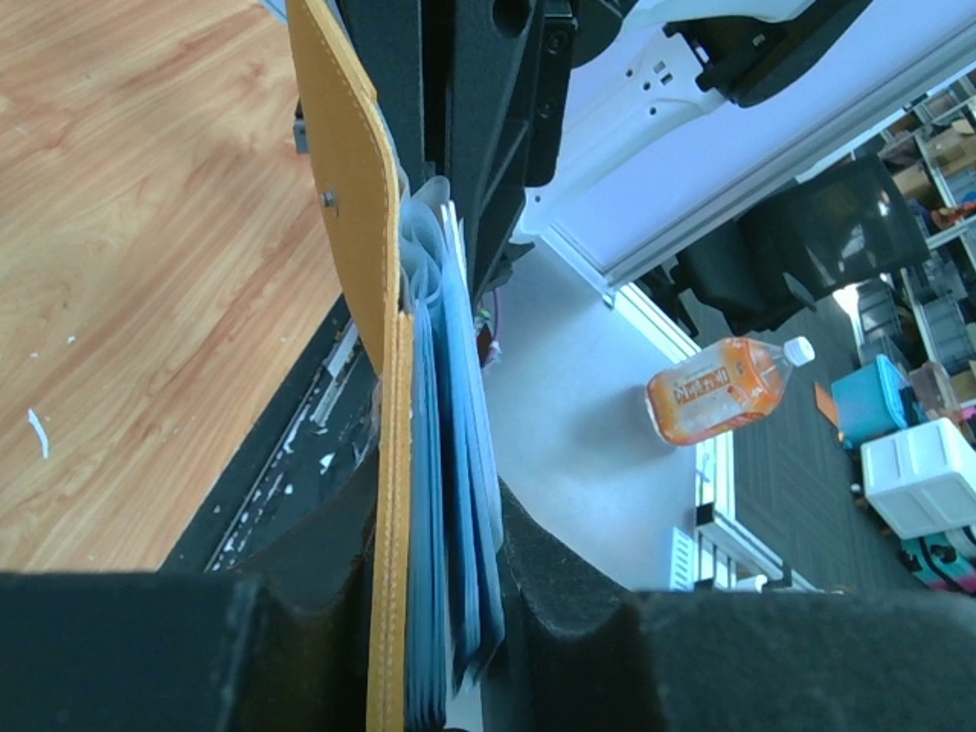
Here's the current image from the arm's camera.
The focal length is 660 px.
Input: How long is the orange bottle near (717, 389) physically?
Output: ~204 mm.
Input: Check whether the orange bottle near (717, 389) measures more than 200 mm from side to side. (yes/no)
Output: No.
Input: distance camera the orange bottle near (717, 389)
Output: ~790 mm.
